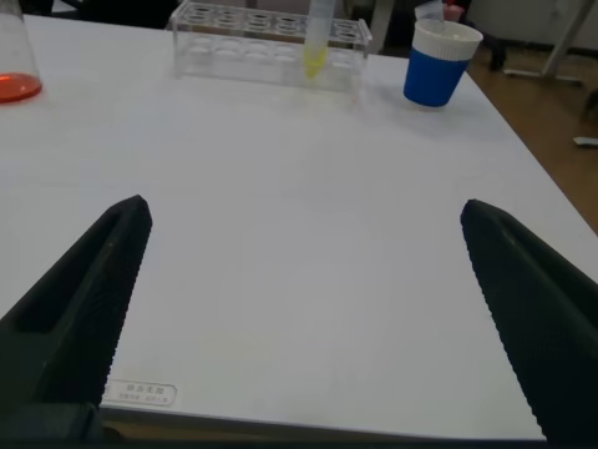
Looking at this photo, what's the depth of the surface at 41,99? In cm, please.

About 43.1 cm.

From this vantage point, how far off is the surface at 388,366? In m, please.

About 0.251 m.

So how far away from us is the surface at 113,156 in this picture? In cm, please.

About 37.0 cm.

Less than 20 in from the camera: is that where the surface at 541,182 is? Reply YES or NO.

YES.

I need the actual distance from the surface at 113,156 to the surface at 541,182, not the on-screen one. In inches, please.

About 16.8 in.

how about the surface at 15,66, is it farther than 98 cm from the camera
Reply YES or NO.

NO.

